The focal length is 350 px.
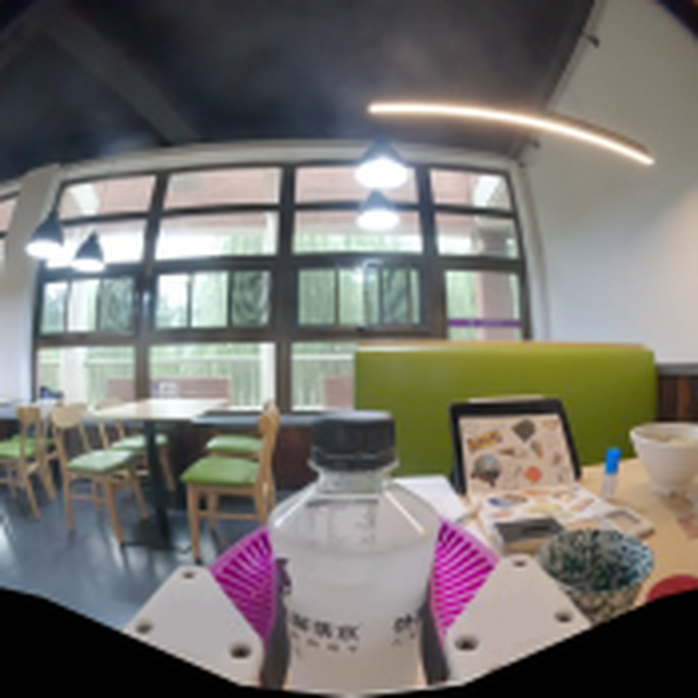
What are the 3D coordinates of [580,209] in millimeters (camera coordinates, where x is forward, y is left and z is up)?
(2013, -1709, 1095)

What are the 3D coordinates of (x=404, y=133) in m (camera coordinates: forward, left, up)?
(2.796, -0.511, 2.049)

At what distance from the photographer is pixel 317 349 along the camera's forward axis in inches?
117.58

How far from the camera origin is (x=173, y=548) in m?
1.55

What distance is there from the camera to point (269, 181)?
9.817 feet

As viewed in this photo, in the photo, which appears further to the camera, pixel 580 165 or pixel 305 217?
pixel 305 217

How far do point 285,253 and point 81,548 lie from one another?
2.76 m

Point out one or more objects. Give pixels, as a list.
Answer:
- water bottle [352, 568]

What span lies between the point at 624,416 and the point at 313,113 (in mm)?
3098

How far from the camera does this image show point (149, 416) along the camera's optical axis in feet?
5.57

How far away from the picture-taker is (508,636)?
5.5cm

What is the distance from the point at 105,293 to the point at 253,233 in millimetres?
1558

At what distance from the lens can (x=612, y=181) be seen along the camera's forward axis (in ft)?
5.01

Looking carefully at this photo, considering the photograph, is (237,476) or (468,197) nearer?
(237,476)

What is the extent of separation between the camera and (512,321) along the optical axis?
3.12 m

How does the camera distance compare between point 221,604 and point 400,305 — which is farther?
point 400,305

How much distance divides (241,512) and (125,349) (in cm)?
184.3

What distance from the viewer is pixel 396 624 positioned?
0.09 m
